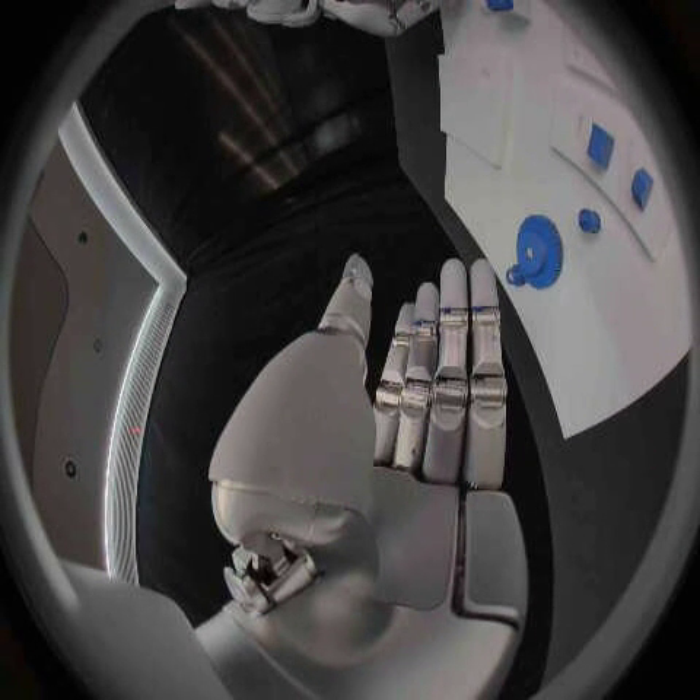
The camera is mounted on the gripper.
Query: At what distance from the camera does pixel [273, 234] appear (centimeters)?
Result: 109.7 cm
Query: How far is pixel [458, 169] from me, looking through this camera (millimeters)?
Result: 205 mm
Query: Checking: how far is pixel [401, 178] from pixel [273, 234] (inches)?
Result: 32.0 in
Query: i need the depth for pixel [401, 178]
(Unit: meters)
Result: 0.952 m
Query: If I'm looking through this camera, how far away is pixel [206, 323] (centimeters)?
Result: 105.8 cm
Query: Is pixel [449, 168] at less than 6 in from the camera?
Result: No
